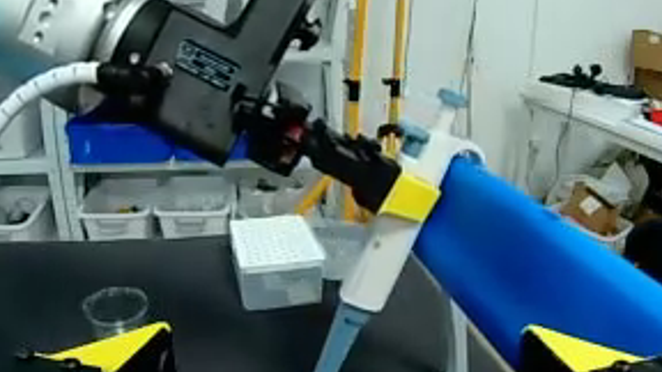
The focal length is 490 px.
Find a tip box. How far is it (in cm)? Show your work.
Location: (279, 262)
Edge pixels: (234, 266), (326, 258)
Apparent span = √((326 − 234)² + (266 − 258)²) = 92 px
Real span ≈ 10.9 cm
Distance from the camera = focal length × real span ÷ apparent span = 490 × 10.9 ÷ 92 = 58.1 cm
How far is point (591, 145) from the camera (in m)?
2.940
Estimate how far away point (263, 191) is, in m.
1.948
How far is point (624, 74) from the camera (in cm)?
293.1
